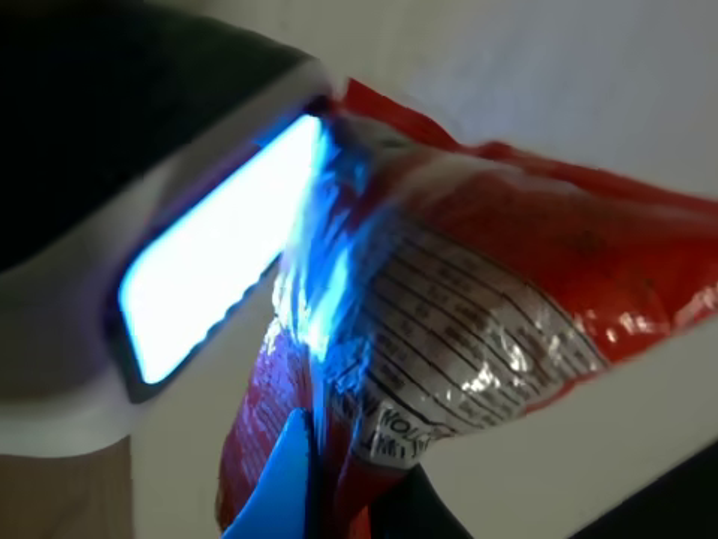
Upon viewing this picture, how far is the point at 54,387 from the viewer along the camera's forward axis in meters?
0.090

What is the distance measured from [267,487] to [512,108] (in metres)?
0.164

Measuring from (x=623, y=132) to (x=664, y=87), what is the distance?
1.9 centimetres

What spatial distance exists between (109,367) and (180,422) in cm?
26.9

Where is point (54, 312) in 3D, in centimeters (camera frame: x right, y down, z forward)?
(-5.3, 0.7, 8.0)

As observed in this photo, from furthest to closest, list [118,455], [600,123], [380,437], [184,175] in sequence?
[118,455] → [600,123] → [184,175] → [380,437]

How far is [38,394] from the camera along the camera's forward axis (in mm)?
89

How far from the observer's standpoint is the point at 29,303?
78 millimetres

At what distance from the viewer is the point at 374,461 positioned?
2.62 inches

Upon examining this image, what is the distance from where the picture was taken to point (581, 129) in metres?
0.190

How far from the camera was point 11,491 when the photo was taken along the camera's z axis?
210 mm

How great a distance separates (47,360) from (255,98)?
0.219 ft

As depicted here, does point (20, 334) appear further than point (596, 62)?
No

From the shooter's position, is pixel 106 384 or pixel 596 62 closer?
pixel 106 384

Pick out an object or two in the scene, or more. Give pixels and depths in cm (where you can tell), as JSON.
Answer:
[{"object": "barcode scanner", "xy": [81, 225], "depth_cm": 7.9}, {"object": "crinkled red packet", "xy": [485, 330]}]

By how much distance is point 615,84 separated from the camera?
0.584 ft

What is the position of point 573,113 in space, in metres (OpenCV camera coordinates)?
(0.080, -0.058, 0.185)

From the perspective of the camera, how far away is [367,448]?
0.217 feet
